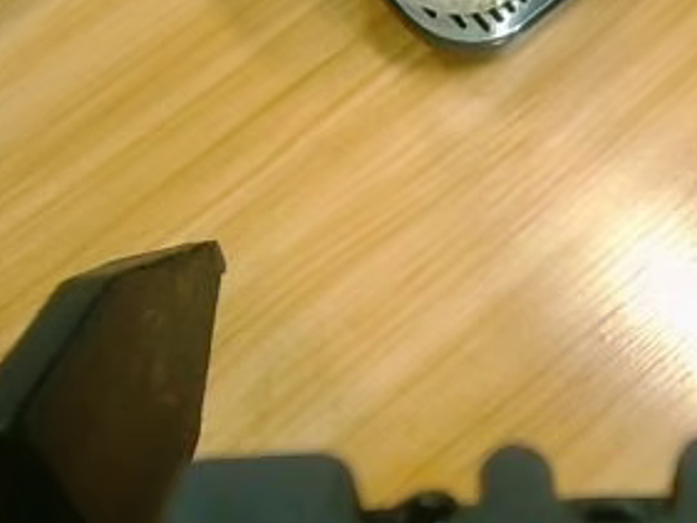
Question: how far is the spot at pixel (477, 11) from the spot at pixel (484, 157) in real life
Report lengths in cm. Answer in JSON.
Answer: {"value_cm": 5.2}

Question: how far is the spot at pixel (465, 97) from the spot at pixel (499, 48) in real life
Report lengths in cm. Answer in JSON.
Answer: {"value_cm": 2.3}

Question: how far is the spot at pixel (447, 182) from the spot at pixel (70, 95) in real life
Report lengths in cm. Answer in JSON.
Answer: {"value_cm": 13.7}

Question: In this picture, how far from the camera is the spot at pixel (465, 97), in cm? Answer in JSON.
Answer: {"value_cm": 28.4}

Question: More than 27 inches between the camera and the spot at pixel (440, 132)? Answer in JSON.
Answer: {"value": false}

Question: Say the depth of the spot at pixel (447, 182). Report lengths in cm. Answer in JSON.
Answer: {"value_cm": 28.0}

